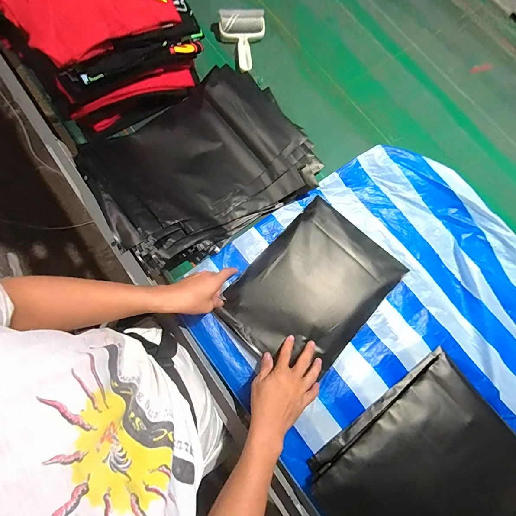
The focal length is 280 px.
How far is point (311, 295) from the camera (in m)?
0.57
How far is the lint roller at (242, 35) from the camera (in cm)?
72.3
